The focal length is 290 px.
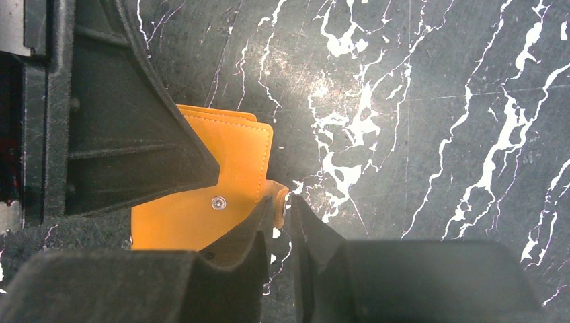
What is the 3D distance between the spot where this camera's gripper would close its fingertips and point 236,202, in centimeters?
3.8

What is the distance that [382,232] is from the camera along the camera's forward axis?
0.679 feet

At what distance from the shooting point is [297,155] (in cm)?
19.0

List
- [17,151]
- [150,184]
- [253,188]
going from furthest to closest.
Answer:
[253,188] > [150,184] > [17,151]

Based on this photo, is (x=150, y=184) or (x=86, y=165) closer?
(x=86, y=165)

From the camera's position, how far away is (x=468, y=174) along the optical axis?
20.1 cm

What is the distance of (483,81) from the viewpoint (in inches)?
7.34

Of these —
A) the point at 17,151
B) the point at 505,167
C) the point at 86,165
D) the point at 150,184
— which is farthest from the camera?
the point at 505,167

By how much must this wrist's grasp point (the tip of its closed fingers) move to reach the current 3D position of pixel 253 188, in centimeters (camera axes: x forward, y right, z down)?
(2.4, -1.7, -0.5)

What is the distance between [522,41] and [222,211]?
0.215 m

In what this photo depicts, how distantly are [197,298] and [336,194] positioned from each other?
16.7cm

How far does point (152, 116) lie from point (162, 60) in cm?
7.1

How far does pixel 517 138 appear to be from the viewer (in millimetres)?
197

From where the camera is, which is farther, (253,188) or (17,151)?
(253,188)

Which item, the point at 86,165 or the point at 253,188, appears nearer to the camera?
the point at 86,165

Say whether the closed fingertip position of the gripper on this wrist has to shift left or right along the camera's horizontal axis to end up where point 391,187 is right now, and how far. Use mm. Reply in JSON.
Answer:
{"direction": "right", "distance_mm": 75}

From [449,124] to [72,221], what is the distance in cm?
25.9

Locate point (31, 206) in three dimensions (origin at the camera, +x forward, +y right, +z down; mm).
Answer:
(86, -76, 13)

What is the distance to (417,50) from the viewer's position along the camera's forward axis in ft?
0.589

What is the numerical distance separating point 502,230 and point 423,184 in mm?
74

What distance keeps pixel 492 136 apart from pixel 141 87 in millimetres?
213

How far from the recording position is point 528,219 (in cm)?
21.2

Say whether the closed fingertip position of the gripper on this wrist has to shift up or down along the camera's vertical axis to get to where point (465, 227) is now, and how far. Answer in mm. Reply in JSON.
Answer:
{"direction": "down", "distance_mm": 26}

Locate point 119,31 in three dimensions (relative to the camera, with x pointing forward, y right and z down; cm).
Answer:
(9.5, -5.4, -4.4)

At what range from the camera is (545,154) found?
201 millimetres

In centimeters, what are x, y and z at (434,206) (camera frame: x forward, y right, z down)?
(20.5, 10.5, 3.0)

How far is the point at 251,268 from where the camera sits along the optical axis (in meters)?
0.068
